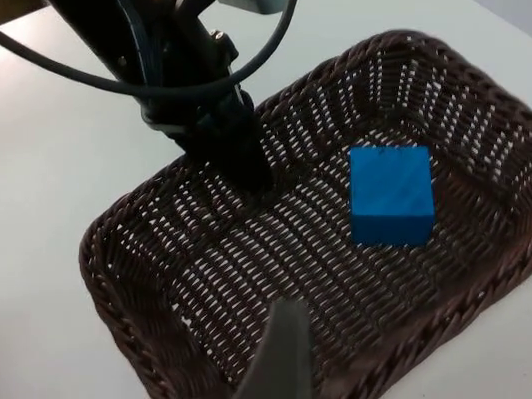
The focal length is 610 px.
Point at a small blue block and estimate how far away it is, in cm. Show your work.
Location: (407, 206)
Edges: (392, 147), (392, 245)
Apparent size = 245 - 147 = 98 px
Real size ~ 8.3 cm
Distance = focal length * real size / apparent size = 610 * 8.3 / 98 = 51.7 cm
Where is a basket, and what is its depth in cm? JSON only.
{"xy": [187, 261], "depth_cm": 52.7}
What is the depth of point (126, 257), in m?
0.483
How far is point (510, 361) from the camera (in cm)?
49.7
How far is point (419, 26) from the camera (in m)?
0.774
